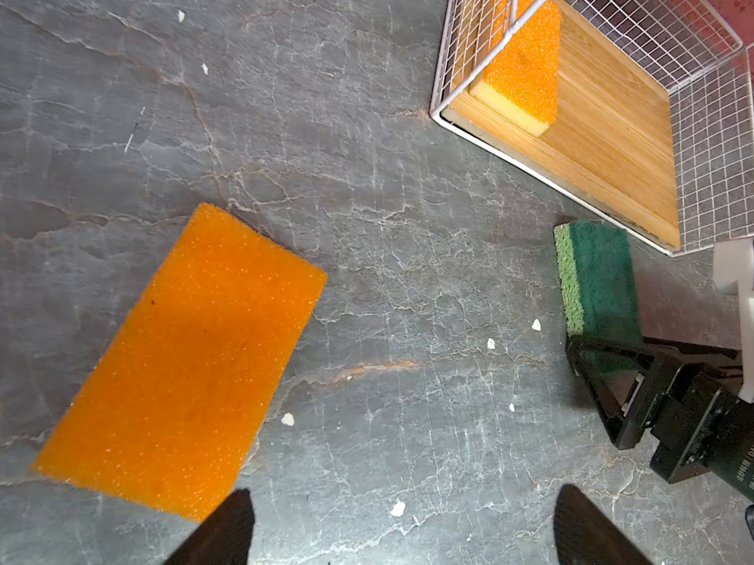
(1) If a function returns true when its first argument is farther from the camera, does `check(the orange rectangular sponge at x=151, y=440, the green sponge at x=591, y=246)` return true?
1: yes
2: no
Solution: 2
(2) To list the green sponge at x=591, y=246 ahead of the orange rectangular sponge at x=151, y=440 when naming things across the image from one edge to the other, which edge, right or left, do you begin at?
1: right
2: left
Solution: 1
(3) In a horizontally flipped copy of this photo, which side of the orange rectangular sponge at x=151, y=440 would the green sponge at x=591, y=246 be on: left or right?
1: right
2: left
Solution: 2
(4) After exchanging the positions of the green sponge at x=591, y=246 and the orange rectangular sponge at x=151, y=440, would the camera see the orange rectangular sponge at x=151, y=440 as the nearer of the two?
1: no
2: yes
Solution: 1
